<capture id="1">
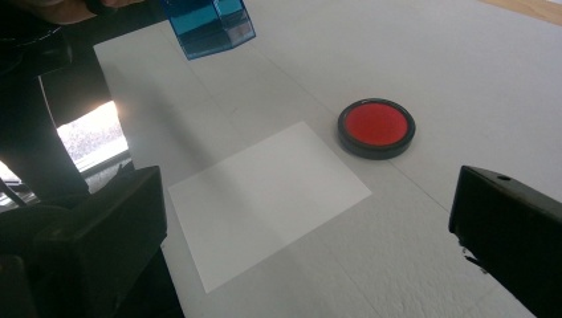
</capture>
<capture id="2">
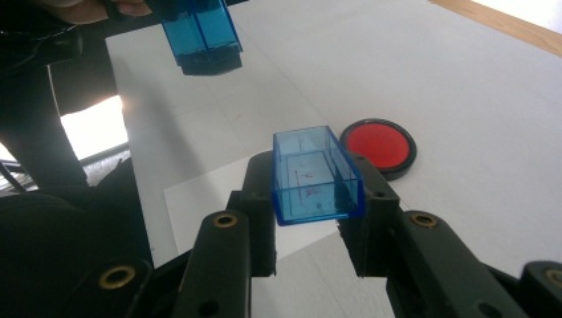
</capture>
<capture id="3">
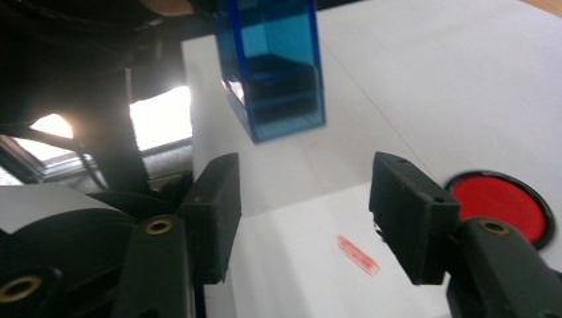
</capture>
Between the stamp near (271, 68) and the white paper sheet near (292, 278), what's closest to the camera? The stamp
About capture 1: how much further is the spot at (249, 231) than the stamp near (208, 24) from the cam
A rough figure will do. About 7 cm
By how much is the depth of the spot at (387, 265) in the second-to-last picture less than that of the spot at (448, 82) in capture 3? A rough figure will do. 24 cm
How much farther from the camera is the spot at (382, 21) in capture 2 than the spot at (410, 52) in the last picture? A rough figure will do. 7 cm
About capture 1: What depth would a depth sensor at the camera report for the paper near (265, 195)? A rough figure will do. About 25 cm
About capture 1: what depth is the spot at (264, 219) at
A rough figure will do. About 23 cm
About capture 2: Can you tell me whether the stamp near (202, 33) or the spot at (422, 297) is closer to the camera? The spot at (422, 297)
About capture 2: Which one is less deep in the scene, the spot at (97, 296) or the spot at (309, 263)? The spot at (97, 296)
